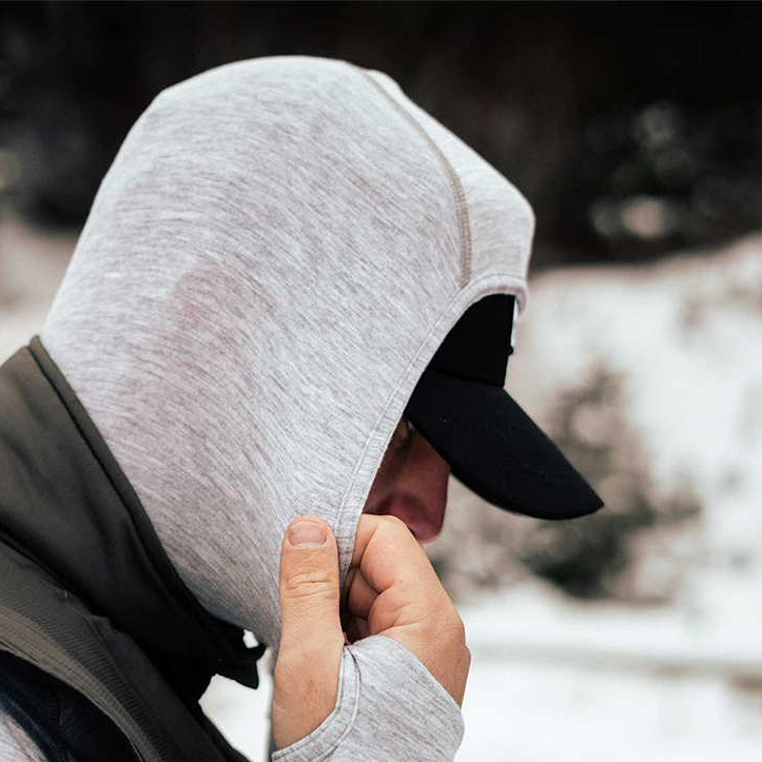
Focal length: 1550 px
Input: Camera distance of the black baseball cap? Write numbers in words.
Output: Sixty-eight centimetres.
Input: Camera distance of the hood? Write numbers in words.
Output: Sixty-five centimetres.
